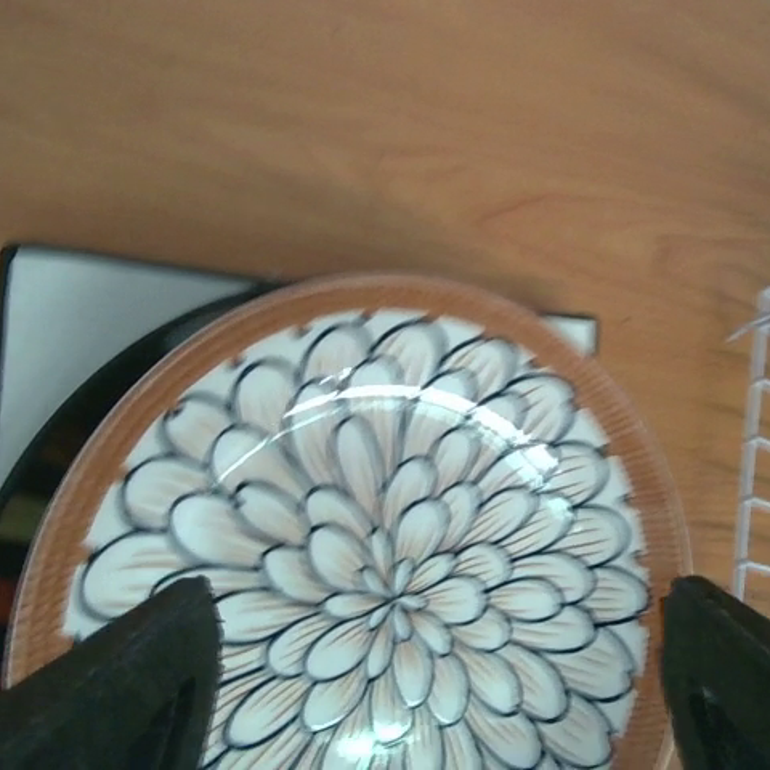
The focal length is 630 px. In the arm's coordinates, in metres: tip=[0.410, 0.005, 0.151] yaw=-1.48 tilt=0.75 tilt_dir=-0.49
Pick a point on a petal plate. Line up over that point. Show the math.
Petal plate: at (385, 531)
Spot straight below the gripper: (275, 558)
Offset right in the picture ≈ 0.036 m
Offset up in the picture ≈ 0.008 m
Picture right, in the arm's axes = (cos(yaw), sin(yaw)) = (cos(-1.48), sin(-1.48)) = (0.091, -0.996)
Picture up, in the arm's axes = (-sin(yaw), cos(yaw)) = (0.996, 0.091)
Move = offset right × picture right + offset up × picture up = 0.036 × (0.091, -0.996) + 0.008 × (0.996, 0.091) = (0.011, -0.035) m
New position = tip + move = (0.410, 0.005) + (0.011, -0.035) = (0.421, -0.030) m
Length of the move = √(0.011² + (-0.035)²) = 0.037 m
Lined up to begin with (within 0.02 m)? 0.037 ≥ 0.02, so no
